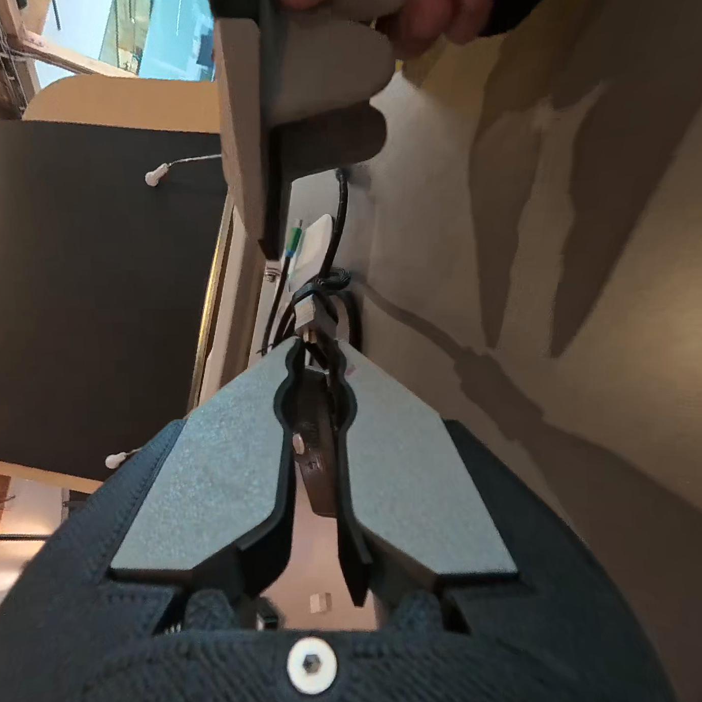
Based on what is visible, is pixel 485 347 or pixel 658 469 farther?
pixel 485 347

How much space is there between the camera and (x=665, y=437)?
12.0 centimetres

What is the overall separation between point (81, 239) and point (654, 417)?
0.39m

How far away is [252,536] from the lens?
66 millimetres

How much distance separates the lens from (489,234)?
20.2 centimetres

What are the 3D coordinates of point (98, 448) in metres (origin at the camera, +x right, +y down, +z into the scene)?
(-0.199, 0.077, 0.297)

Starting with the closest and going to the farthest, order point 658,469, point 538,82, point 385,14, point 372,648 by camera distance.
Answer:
point 372,648
point 658,469
point 385,14
point 538,82

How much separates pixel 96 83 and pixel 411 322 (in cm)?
34.4

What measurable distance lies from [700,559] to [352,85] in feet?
0.56

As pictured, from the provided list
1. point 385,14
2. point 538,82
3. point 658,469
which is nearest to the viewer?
point 658,469

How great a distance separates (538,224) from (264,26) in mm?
122

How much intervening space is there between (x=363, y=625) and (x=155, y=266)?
0.29 metres

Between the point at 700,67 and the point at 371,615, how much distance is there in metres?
0.26

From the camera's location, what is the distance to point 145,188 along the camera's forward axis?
12.90 inches

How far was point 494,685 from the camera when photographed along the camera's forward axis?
0.05 metres

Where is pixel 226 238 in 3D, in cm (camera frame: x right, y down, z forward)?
(-9.7, -8.3, 31.1)

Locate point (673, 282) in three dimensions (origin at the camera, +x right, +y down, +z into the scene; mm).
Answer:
(92, -19, 129)

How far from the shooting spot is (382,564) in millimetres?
67

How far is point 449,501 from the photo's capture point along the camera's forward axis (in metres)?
0.08

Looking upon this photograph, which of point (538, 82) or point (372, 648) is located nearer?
point (372, 648)

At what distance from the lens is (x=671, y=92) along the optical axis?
0.14 m

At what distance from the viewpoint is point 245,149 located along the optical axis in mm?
141
